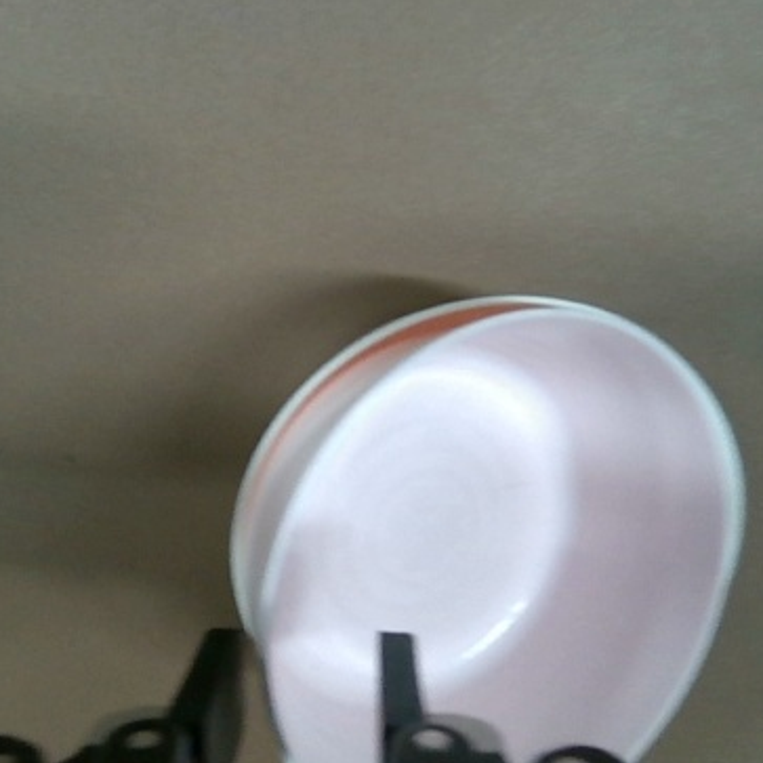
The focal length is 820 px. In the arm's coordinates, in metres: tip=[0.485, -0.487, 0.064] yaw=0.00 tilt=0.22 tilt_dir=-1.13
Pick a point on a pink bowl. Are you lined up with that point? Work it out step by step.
Pink bowl: pixel (522, 524)
Spot straight below the gripper: (303, 625)
Offset right in the picture ≈ 0.056 m
Offset up in the picture ≈ 0.019 m
Picture right, in the arm's axes = (cos(yaw), sin(yaw)) = (cos(0.00), sin(0.00)) = (1.000, 0.000)
Picture up, in the arm's axes = (-sin(yaw), cos(yaw)) = (0.000, 1.000)
Move = offset right × picture right + offset up × picture up = 0.056 × (1.000, 0.000) + 0.019 × (0.000, 1.000) = (0.056, 0.019) m
Goal = tip + move = (0.485, -0.487) + (0.056, 0.019) = (0.541, -0.468) m
Length of the move = √(0.056² + 0.019²) = 0.059 m
Lined up (within 0.02 m)? 0.059 ≥ 0.02, so no
